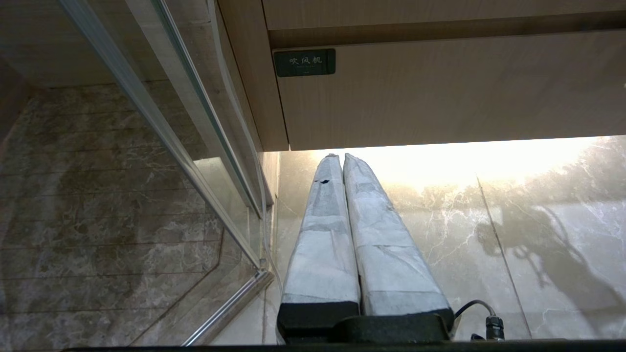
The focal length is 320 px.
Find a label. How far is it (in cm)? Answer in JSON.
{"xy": [303, 62], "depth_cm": 46.1}
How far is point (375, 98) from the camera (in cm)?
52.9
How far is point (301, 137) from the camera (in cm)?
60.2
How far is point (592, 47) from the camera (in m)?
0.468
